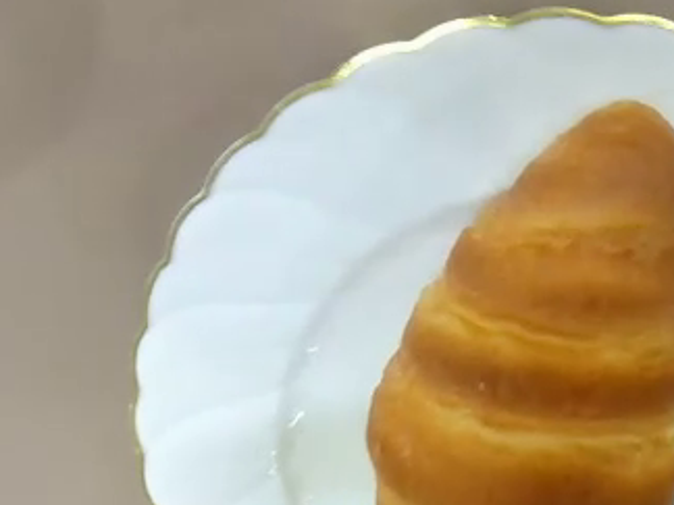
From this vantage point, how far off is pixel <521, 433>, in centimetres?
13.0

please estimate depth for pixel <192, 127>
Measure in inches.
7.3

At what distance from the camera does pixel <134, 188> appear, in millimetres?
194

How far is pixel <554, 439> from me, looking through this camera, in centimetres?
12.8

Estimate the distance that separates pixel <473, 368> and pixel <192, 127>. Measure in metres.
0.095

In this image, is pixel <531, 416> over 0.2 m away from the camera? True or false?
false

